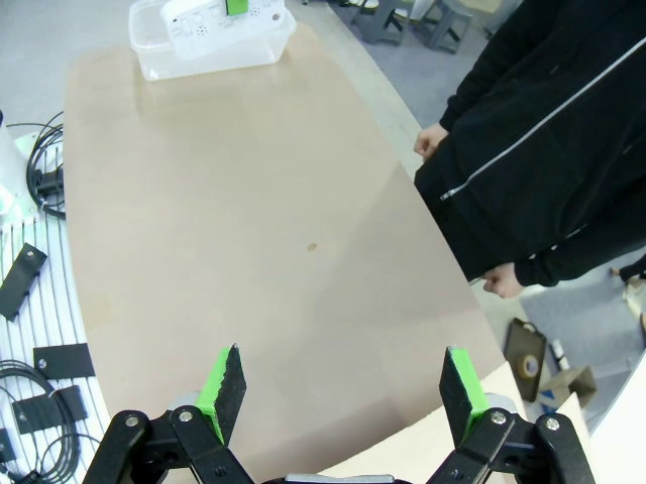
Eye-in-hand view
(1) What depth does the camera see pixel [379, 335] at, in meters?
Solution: I'd estimate 0.527m.
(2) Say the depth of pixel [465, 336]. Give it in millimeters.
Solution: The camera is 563mm from pixel [465, 336].
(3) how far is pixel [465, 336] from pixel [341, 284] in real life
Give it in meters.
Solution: They're about 0.228m apart.
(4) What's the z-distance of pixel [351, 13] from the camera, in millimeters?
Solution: 2456mm or so.
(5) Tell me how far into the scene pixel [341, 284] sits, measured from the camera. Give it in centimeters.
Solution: Looks like 54.5cm.
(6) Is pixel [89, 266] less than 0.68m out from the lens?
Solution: yes
